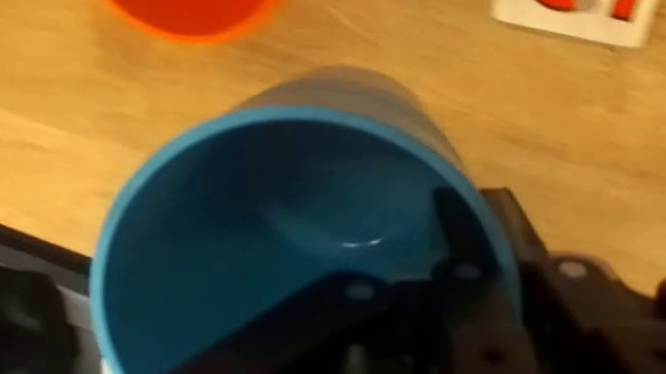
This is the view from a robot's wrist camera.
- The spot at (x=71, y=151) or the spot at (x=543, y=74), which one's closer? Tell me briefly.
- The spot at (x=543, y=74), I think.
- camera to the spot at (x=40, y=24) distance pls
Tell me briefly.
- It's 34.5 cm away.
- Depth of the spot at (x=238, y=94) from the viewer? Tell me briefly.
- That's 33.5 cm.
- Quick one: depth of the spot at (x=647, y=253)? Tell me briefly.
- I'd say 31.5 cm.
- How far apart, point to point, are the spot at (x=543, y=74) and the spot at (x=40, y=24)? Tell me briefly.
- Somewhere around 22.3 cm.
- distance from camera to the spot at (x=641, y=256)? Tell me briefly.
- Depth: 31.7 cm.
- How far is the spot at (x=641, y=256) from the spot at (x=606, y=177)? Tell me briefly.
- It comes to 4.0 cm.
